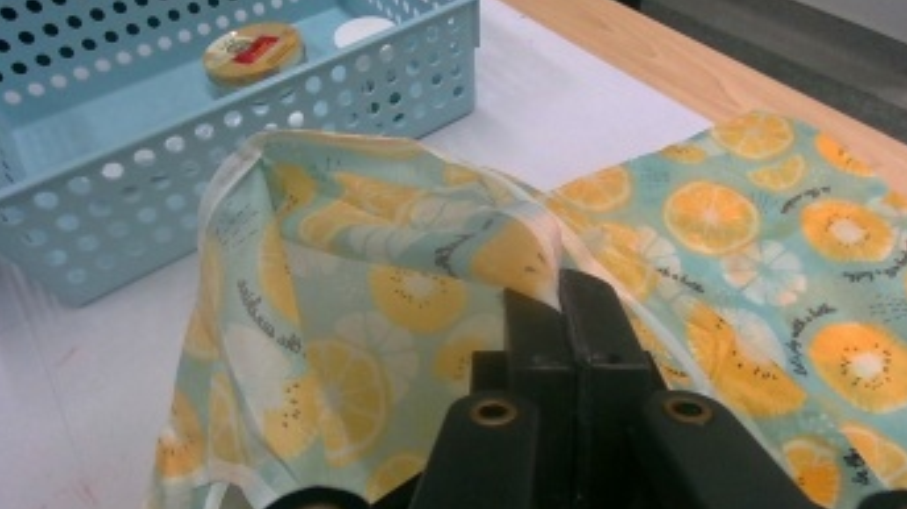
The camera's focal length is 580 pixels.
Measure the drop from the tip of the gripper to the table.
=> The drop is 6.1 in.
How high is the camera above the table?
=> The camera is at 9.7 in.
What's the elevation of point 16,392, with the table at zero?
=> It's 0.0 in up.
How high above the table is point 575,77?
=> Its height is 0.7 in.
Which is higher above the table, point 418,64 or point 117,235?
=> It's point 418,64.
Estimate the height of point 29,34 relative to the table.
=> It's 2.3 in up.
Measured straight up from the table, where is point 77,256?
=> Its height is 1.4 in.
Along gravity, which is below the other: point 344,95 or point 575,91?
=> Point 575,91 is lower.
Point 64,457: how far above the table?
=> Its height is 0.0 in.
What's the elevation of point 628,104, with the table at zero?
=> Its height is 0.6 in.
